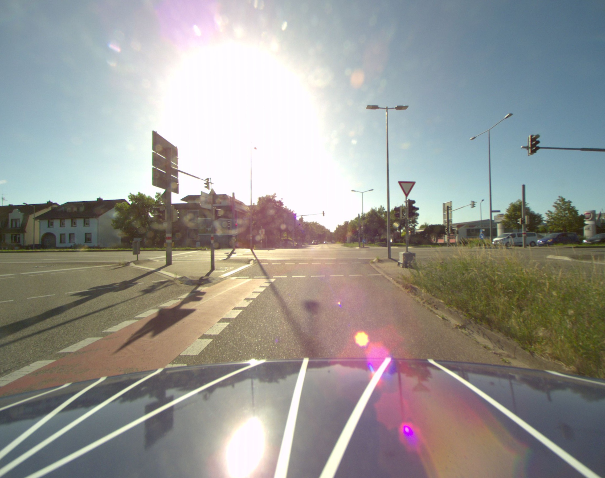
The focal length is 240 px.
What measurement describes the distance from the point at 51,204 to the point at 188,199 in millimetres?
29076

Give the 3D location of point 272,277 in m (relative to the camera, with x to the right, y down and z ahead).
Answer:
(-1.17, 1.52, 9.64)

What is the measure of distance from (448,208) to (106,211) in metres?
61.4

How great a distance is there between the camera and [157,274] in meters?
10.7

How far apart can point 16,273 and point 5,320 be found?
9870mm

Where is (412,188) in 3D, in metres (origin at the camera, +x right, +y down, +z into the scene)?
(5.01, -2.26, 10.85)

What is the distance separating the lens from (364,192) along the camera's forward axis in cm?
3633

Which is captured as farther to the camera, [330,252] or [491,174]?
[491,174]

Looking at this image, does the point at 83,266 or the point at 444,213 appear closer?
the point at 83,266

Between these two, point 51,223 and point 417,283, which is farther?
point 51,223

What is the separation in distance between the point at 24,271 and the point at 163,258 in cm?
659

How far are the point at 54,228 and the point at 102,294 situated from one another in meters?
60.4

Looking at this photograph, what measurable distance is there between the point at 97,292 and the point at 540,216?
60.3m

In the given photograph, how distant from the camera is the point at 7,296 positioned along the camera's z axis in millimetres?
7375

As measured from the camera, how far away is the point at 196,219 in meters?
51.2

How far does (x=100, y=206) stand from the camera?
49.5m

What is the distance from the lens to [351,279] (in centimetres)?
895

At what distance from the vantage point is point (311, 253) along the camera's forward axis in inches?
793

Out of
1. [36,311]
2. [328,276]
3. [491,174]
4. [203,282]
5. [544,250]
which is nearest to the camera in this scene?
[36,311]

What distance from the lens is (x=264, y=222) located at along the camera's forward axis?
182ft

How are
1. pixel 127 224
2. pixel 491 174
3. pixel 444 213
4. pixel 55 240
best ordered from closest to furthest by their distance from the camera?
pixel 491 174
pixel 444 213
pixel 127 224
pixel 55 240

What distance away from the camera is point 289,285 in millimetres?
8051

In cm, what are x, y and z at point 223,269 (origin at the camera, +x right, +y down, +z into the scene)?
(-379, 148, 1183)
